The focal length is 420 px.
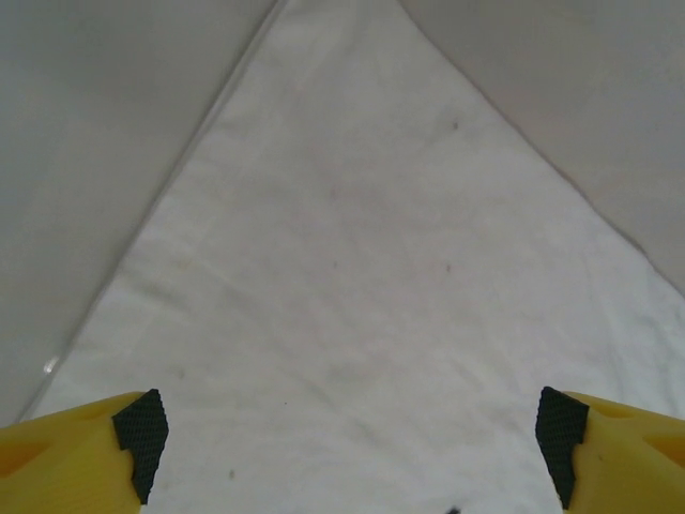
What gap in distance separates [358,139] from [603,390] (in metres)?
0.184

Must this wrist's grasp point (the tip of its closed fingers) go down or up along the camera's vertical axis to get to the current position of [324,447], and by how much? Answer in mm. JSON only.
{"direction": "down", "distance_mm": 52}

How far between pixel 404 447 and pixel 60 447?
163 millimetres

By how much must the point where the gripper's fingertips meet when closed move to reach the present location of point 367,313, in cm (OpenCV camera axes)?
(0.9, -1.1, 8.3)

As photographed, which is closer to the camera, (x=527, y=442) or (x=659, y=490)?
(x=659, y=490)

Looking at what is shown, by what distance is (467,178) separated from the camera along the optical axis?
0.169 meters

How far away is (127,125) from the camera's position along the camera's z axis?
5.46 inches

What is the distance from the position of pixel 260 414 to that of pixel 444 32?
0.550 ft

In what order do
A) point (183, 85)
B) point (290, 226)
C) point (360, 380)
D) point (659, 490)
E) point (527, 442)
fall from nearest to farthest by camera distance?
point (659, 490)
point (183, 85)
point (290, 226)
point (360, 380)
point (527, 442)

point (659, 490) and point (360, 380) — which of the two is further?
point (360, 380)

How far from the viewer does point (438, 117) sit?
6.29 inches

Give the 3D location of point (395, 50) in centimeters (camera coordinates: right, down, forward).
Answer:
(1.9, -7.3, 15.0)

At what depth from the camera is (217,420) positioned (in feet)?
0.577

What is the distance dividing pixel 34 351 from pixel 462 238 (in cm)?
17.0

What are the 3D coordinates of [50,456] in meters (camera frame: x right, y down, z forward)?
(-0.046, 0.031, 0.065)

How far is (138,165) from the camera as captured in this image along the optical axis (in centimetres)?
14.3

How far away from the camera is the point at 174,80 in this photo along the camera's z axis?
0.138 meters

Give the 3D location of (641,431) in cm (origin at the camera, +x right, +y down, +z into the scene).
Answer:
(5.1, 3.0, 7.1)

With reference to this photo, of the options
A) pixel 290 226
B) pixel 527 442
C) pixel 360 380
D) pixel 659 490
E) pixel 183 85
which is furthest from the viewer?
pixel 527 442

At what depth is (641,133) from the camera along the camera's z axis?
0.180 metres

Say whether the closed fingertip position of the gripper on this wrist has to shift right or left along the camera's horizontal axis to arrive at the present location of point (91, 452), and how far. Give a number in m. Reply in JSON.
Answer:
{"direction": "left", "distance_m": 0.044}

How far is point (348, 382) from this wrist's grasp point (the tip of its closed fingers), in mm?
93

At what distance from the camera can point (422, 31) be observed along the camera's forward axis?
150mm

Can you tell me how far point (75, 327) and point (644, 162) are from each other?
0.800ft

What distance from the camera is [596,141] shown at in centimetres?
17.7

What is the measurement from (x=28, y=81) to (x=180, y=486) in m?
0.165

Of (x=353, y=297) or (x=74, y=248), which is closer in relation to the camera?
(x=74, y=248)
